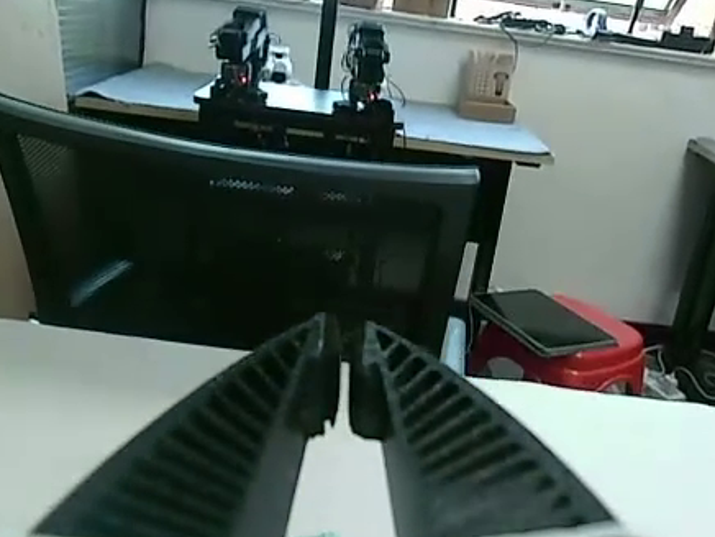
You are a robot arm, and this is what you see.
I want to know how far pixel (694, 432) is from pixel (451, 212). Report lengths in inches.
Best guess: 10.5 inches.
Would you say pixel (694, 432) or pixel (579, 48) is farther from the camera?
That would be pixel (579, 48).
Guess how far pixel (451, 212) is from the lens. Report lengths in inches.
27.0 inches.
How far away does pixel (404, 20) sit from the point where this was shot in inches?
Maybe 83.8 inches.
